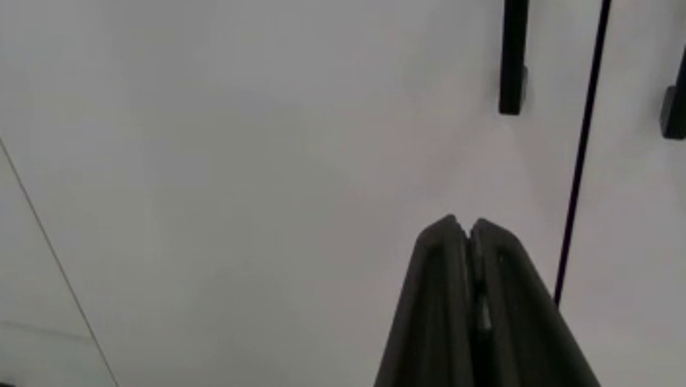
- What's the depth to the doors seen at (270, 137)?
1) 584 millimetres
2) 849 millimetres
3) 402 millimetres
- 3
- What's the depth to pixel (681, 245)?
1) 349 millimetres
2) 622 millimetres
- 1
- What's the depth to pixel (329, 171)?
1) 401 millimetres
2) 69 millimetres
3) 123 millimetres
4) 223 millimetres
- 1
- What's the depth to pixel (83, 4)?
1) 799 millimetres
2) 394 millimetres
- 2
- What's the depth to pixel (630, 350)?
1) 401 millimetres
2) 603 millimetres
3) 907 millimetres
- 1
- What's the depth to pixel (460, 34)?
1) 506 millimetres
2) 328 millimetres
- 2
